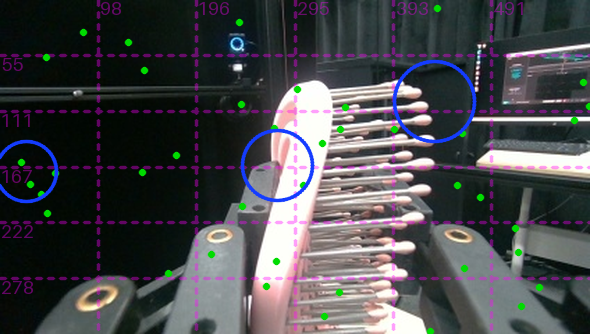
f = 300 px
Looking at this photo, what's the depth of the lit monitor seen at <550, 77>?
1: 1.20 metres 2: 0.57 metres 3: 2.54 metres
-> 1: 1.20 metres
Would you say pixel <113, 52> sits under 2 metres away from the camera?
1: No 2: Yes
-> 2: Yes
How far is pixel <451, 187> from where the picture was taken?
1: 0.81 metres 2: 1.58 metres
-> 2: 1.58 metres
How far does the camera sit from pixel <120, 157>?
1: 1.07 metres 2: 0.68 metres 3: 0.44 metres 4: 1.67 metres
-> 1: 1.07 metres
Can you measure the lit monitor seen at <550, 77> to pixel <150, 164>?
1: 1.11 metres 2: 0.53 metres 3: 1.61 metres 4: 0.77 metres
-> 3: 1.61 metres
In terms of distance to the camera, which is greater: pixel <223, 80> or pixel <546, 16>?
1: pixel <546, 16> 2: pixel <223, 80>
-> 1: pixel <546, 16>
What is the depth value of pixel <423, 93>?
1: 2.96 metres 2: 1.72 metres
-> 2: 1.72 metres
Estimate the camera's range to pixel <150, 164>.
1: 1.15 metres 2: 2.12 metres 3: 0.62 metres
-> 1: 1.15 metres
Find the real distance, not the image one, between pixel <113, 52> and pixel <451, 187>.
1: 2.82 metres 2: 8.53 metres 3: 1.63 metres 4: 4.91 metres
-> 3: 1.63 metres
